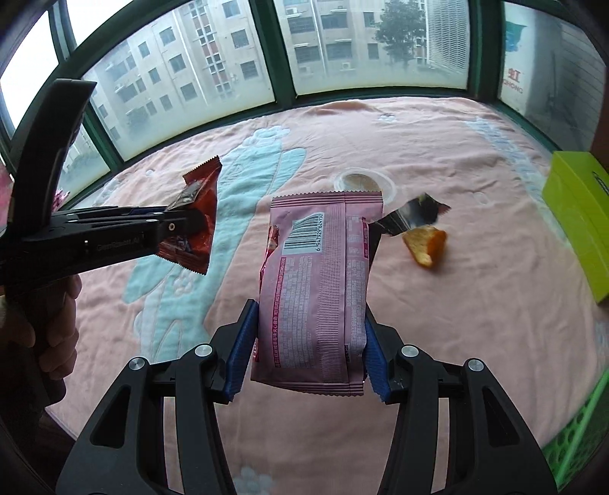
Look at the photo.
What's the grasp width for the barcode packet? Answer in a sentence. The real-world width of the barcode packet is close to 0.055 m.
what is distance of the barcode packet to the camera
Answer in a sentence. In camera coordinates, the barcode packet has a depth of 0.112 m.
